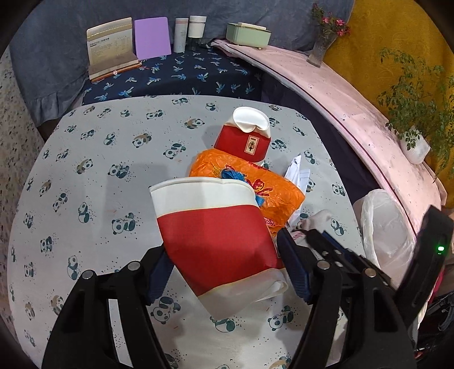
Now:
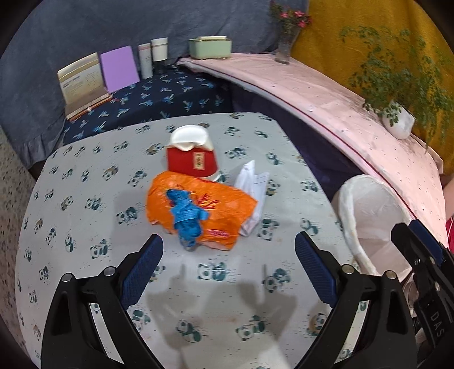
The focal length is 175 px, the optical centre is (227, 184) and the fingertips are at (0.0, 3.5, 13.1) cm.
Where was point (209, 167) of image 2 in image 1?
[259, 153]
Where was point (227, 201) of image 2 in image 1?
[280, 190]
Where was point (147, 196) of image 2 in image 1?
[189, 172]
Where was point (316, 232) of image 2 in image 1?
[342, 233]
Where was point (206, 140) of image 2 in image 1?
[267, 126]
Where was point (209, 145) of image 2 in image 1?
[268, 132]
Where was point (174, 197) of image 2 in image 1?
[230, 177]
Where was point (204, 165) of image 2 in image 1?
[255, 150]
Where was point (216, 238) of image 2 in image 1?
[263, 226]
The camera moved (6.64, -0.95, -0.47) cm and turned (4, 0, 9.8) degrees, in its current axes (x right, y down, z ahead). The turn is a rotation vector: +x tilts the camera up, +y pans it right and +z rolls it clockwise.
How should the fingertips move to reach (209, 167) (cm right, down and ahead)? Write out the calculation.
In image 1: (259, 153)
Lens distortion: small
Without the rotation = (259, 153) rotated by (-4, 0, -9.8) degrees = (254, 160)
Shift in x = 254 − 209 = 45 px
Pixels from centre = 254 − 227 = 27 px
Depth = (focal length × move right − pixels from centre × move ahead) / shift = (175 × 6.64 − 27 × (-0.47)) / 45 = (1162 − (-12.69)) / 45 = 1174.69 / 45 = 26.1 cm
Right of the camera = (x − centre x) × depth / focal length = (209 − 227) × 26.1 / 175 = -2.7 cm
Down from the camera = (y − centre y) × depth / focal length = (167 − 184) × 26.1 / 175 = -2.5 cm
From the fingertips = (right, down, depth) − fingertips = (-2.7, -2.5, 26.1) − (0.0, 3.5, 13.1) = (-2.7, -6.0, 13.0) cm
Between the fingers? no
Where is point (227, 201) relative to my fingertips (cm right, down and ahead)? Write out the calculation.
In image 1: (280, 190)
Lens distortion: small
Without the rotation = (280, 190) rotated by (-4, 0, -9.8) degrees = (281, 193)
Shift in x = 281 − 227 = 54 px
Pixels from centre = 281 − 227 = 54 px
Depth = (focal length × move right − pixels from centre × move ahead) / shift = (175 × 6.64 − 54 × (-0.47)) / 54 = (1162 − (-25.38)) / 54 = 1187.38 / 54 = 22.0 cm
Right of the camera = (x − centre x) × depth / focal length = (227 − 227) × 22.0 / 175 = 0.0 cm
Down from the camera = (y − centre y) × depth / focal length = (201 − 184) × 22.0 / 175 = 2.1 cm
From the fingertips = (right, down, depth) − fingertips = (0.0, 2.1, 22.0) − (0.0, 3.5, 13.1) = (0.0, -1.4, 8.9) cm
Between the fingers? no
